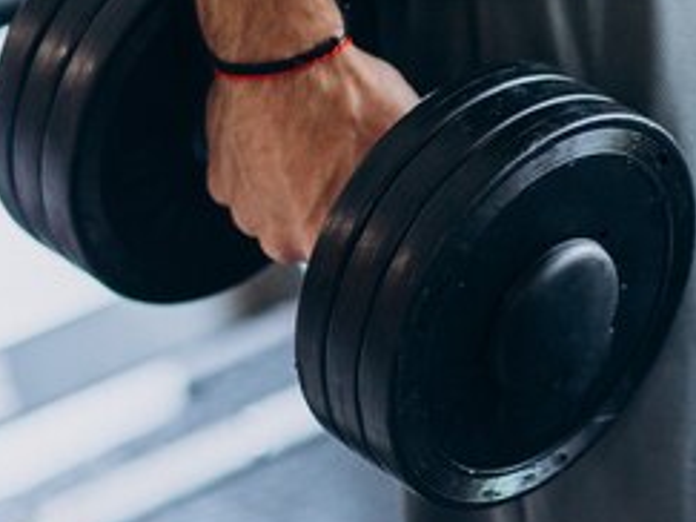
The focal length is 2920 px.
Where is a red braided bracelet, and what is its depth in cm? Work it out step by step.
Pixel: (282, 64)
Endpoints: (216, 73), (350, 44)
Size in pixels = sqrt((350 - 216)**2 + (73 - 44)**2) = 137 px
Real size ~ 6.3 cm
Depth = focal length * real size / size in pixels = 2920 * 6.3 / 137 = 134.3 cm
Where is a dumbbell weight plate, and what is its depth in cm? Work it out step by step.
Pixel: (485, 265)
Endpoints: (408, 483), (645, 121)
Size in pixels = sqrt((645 - 408)**2 + (483 - 121)**2) = 433 px
Real size ~ 19.8 cm
Depth = focal length * real size / size in pixels = 2920 * 19.8 / 433 = 133.5 cm
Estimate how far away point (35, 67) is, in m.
1.47
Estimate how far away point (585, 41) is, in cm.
138.3
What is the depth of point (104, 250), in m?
1.47
